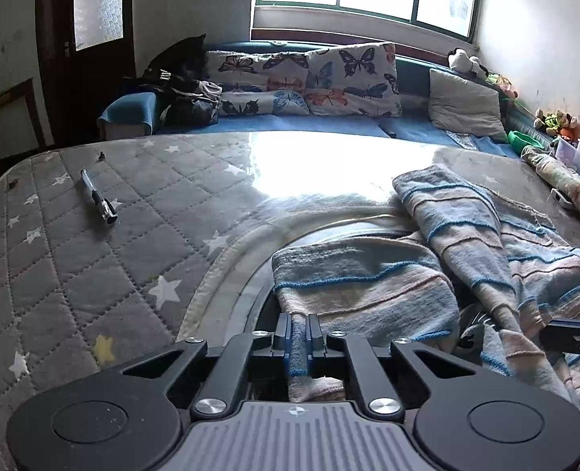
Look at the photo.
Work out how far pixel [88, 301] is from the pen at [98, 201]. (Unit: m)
0.116 m

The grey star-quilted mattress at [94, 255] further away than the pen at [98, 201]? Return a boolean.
false

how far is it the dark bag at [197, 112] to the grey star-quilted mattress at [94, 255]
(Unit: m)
1.166 m

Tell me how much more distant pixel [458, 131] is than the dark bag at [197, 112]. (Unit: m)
0.333 m

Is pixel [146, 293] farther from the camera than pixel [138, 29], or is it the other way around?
pixel [138, 29]

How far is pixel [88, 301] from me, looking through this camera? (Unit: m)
0.169 m

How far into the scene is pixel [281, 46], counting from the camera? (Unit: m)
1.483 m

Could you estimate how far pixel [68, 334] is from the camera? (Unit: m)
0.147 m

